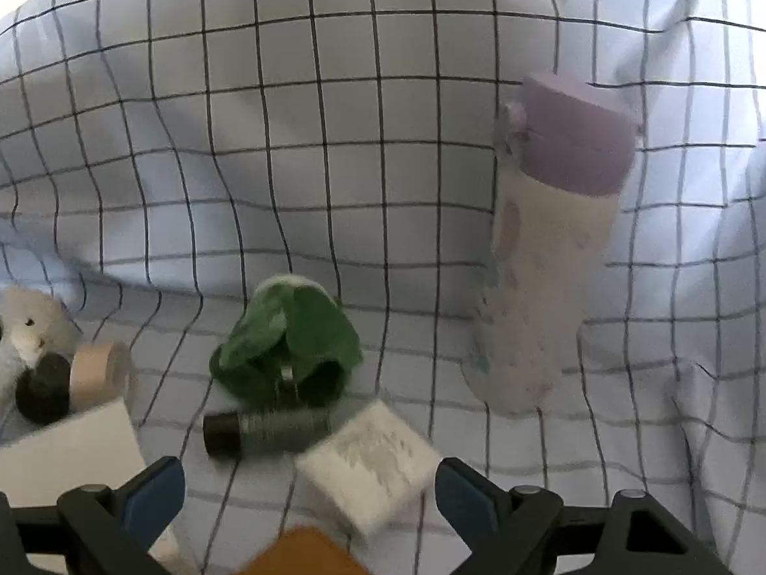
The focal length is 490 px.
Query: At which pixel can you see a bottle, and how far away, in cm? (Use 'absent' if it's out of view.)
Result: (547, 242), 18 cm
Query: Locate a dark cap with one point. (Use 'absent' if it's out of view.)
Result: (42, 388)
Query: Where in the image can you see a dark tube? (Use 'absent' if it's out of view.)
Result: (265, 430)
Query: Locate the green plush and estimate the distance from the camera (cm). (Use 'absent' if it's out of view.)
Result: (289, 341), 24 cm
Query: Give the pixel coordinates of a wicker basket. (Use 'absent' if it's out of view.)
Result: absent
